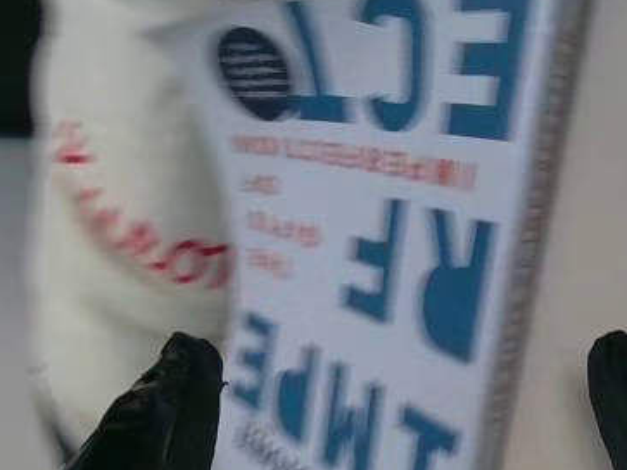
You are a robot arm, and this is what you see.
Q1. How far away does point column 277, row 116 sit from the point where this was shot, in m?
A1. 0.254m

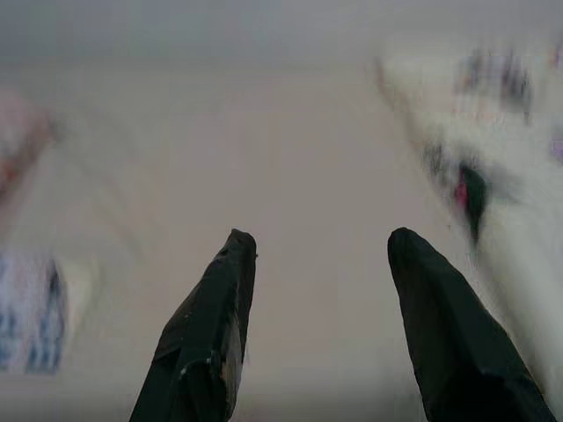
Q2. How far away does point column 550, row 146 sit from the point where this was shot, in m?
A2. 0.648m

